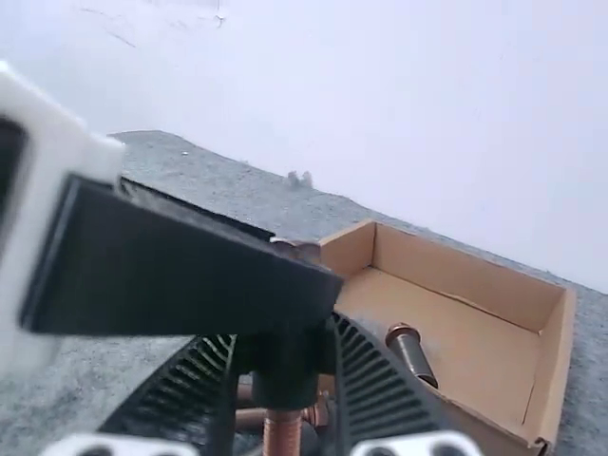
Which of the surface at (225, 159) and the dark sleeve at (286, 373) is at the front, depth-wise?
From the camera's viewpoint, the closer of the surface at (225, 159) and the dark sleeve at (286, 373) is the dark sleeve at (286, 373).

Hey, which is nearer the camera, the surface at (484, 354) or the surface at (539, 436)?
Of the two, the surface at (484, 354) and the surface at (539, 436), the one nearest the camera is the surface at (539, 436).

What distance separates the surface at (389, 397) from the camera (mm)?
Along the camera's viewing axis, the surface at (389, 397) is 86 millimeters out.

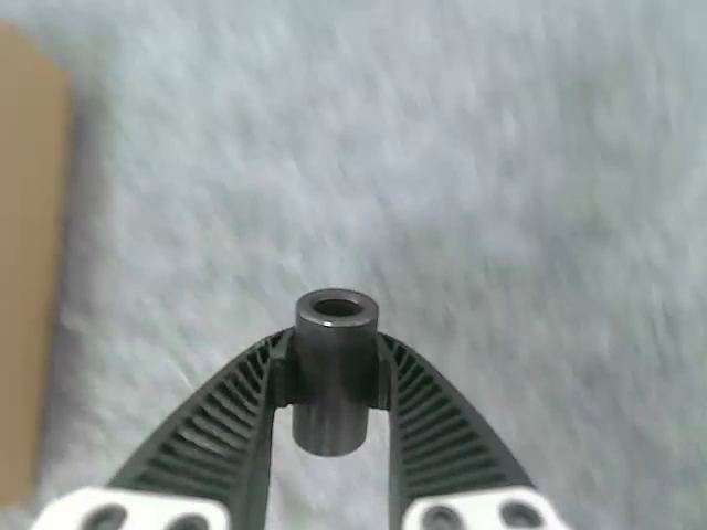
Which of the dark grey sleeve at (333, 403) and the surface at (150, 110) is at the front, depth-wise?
From the camera's viewpoint, the closer of the dark grey sleeve at (333, 403) and the surface at (150, 110) is the dark grey sleeve at (333, 403).

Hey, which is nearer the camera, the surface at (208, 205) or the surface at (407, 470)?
Of the two, the surface at (208, 205) and the surface at (407, 470), the one nearest the camera is the surface at (407, 470).

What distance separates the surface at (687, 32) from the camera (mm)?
Along the camera's viewing axis, the surface at (687, 32) is 189 millimeters out.

